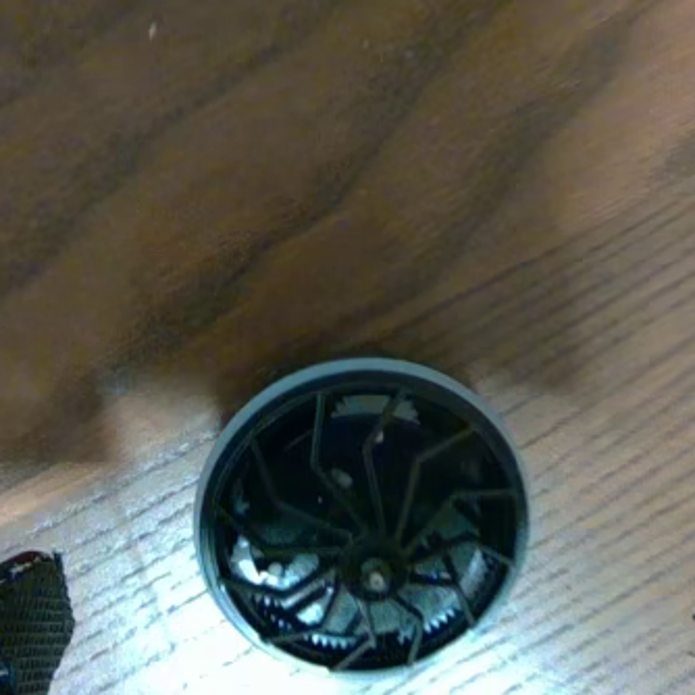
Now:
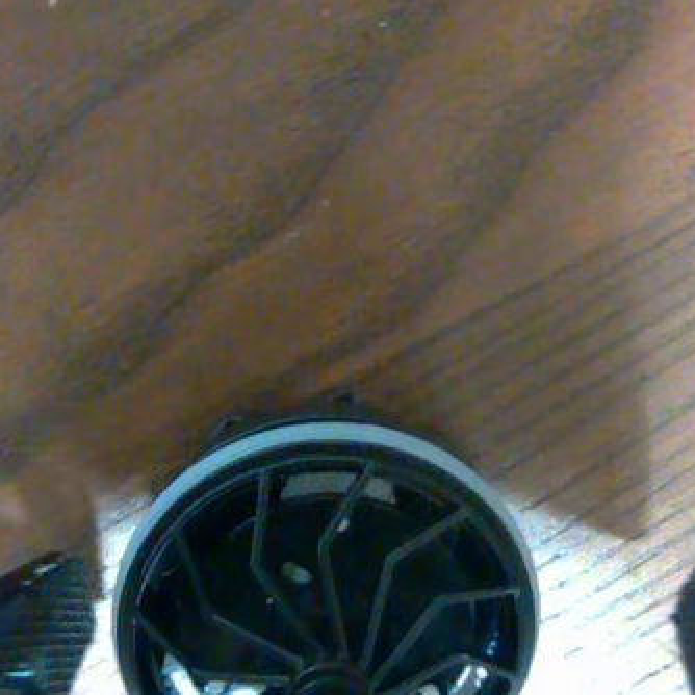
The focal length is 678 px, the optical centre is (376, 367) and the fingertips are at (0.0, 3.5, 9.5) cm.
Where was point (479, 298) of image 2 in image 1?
[483, 273]
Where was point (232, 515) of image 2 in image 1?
[292, 431]
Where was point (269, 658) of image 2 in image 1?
[324, 534]
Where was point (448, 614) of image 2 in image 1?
[461, 507]
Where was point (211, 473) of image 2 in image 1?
[278, 394]
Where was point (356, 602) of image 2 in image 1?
[391, 494]
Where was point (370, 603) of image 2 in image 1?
[402, 494]
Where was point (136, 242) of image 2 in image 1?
[210, 222]
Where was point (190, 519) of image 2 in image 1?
[262, 429]
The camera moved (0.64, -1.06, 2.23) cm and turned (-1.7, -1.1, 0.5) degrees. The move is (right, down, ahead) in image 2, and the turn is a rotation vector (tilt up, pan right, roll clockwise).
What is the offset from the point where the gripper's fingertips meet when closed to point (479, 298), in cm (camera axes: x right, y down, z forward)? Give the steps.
Same point in image 1: (483, 273)
Lens distortion: small
Corrected for the turn = (483, 273) rotated by (1.7, 1.1, -0.5) degrees = (496, 251)
Parallax in y = 251 - 298 = -47 px
Pixels from centre = 251 - 367 = -116 px
Depth = (focal length * move down - pixels from centre * move ahead) / parallax = (678 * (-1.06) - (-116) * 2.23) / (-47) = (-718.68 - (-258.68)) / (-47) = -460 / (-47) = 9.8 cm
Right of the camera = (x - centre x) * depth / focal length = (479 - 376) * 9.8 / 678 = 1.5 cm
Down from the camera = (y - centre y) * depth / focal length = (298 - 367) * 9.8 / 678 = -1.0 cm
Offset = (right, down, depth) - fingertips = (1.5, -1.0, 9.8) - (0.0, 3.5, 9.5) = (1.5, -4.5, 0.3) cm
Between the fingers? no
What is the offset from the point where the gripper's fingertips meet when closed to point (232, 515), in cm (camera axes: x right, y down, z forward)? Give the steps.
Same point in image 1: (292, 431)
Lens distortion: small
Corrected for the turn = (292, 431) rotated by (1.7, 1.1, -0.5) degrees = (306, 411)
Parallax in y = 411 - 515 = -104 px
Pixels from centre = 411 - 367 = 44 px
Depth = (focal length * move down - pixels from centre * move ahead) / parallax = (678 * (-1.06) - 44 * 2.23) / (-104) = (-718.68 - 98.12) / (-104) = -816.8 / (-104) = 7.9 cm
Right of the camera = (x - centre x) * depth / focal length = (232 - 376) * 7.9 / 678 = -1.7 cm
Down from the camera = (y - centre y) * depth / focal length = (515 - 367) * 7.9 / 678 = 1.7 cm
Offset = (right, down, depth) - fingertips = (-1.7, 1.7, 7.9) - (0.0, 3.5, 9.5) = (-1.7, -1.8, -1.6) cm
Between the fingers? no
